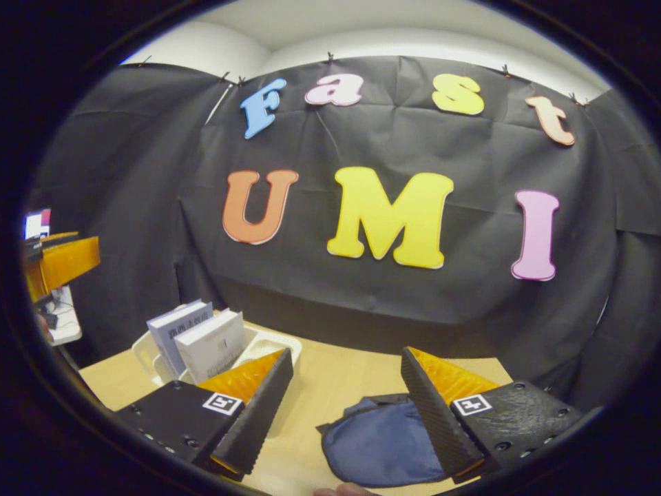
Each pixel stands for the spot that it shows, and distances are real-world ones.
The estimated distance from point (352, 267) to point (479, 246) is 16.2 inches.
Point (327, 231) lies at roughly 29.9 inches from the camera.
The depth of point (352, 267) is 28.3 inches.
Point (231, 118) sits 37.5 inches from the camera.
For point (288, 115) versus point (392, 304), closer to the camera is point (392, 304).
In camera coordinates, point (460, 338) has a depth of 23.1 inches.
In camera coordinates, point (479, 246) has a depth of 22.9 inches.
